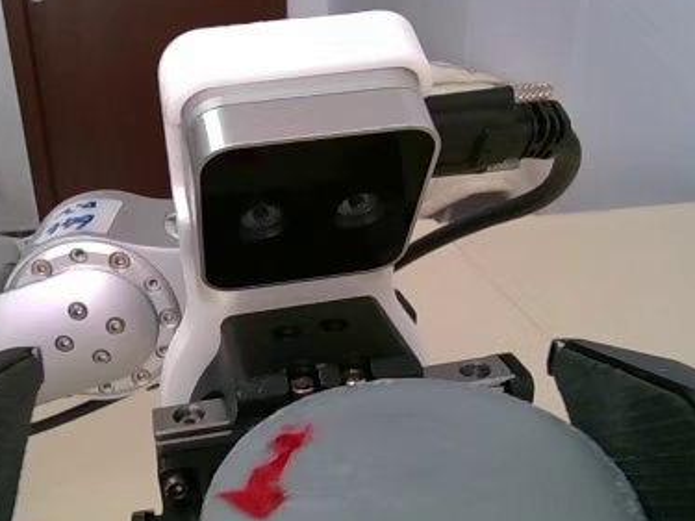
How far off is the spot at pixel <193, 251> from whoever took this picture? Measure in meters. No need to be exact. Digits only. 0.15
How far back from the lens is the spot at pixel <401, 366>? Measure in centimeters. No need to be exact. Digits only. 14
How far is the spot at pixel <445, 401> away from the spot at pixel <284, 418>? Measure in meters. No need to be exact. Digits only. 0.02
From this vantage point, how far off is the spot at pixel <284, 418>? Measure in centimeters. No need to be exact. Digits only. 9
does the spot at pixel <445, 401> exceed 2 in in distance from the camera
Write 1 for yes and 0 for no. 1
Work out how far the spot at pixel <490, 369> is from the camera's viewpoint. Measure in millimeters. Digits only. 150
